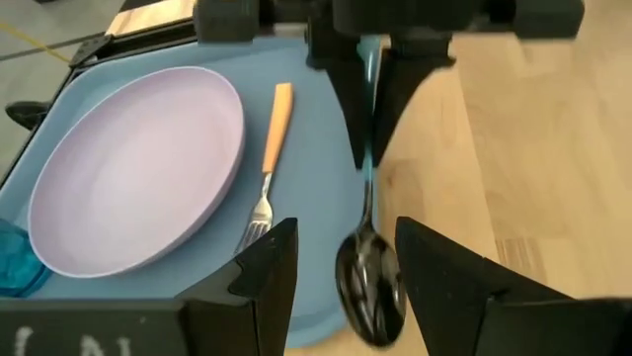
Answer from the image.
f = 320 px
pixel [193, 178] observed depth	321 mm
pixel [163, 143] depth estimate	359 mm
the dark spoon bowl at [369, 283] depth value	149 mm
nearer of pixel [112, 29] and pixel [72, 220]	Pixel [72, 220]
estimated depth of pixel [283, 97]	336 mm
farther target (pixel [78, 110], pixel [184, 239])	Pixel [78, 110]
